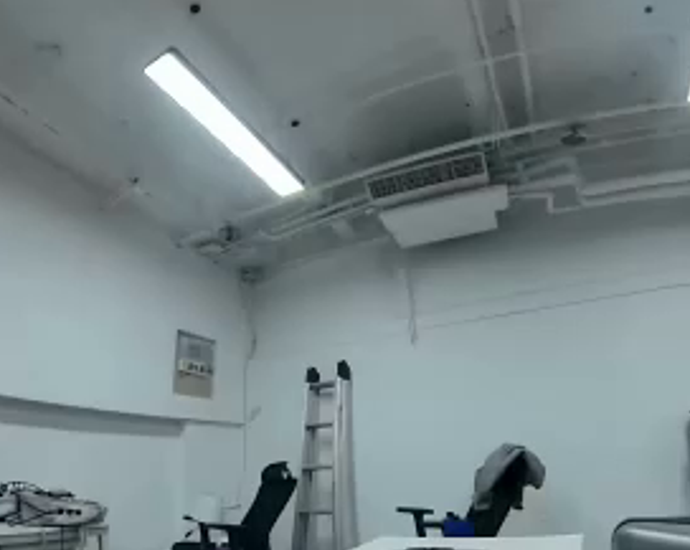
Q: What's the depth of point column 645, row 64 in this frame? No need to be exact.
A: ~218 cm
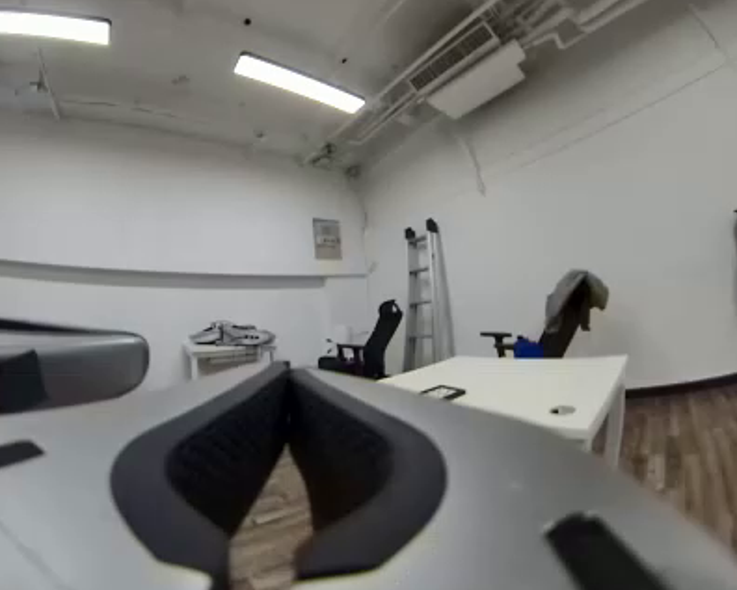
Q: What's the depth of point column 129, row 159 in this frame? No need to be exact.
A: ~193 cm
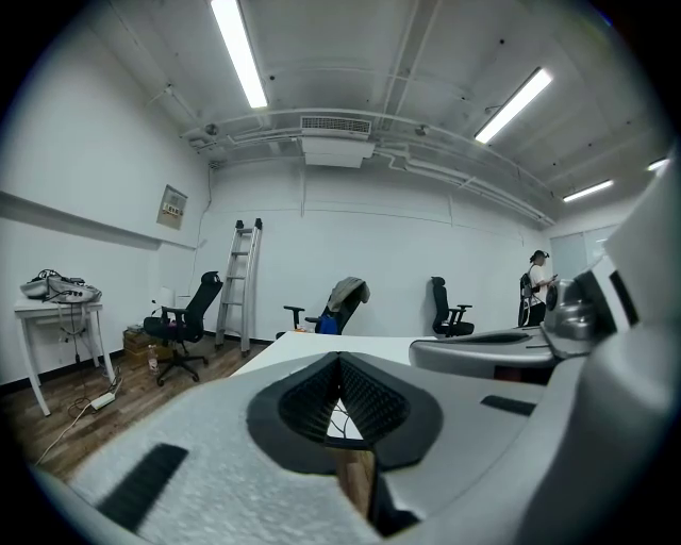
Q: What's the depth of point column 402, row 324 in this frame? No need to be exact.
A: ~238 cm
